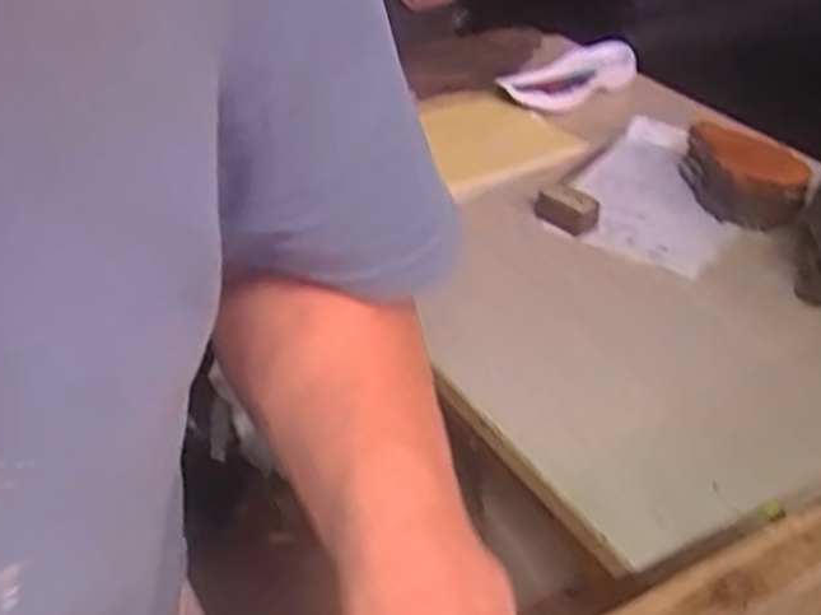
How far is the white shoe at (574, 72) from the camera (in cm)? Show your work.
Opposite edges: (513, 100), (634, 52)
True size parallel to the image plane ≈ 20.2 cm
Size in pixels = √((634 − 513)² + (100 − 52)²) = 130 px
Focal length ≈ 890 px
Distance from the camera = focal length × true size ÷ size in pixels = 890 × 20.2 ÷ 130 = 138.3 cm
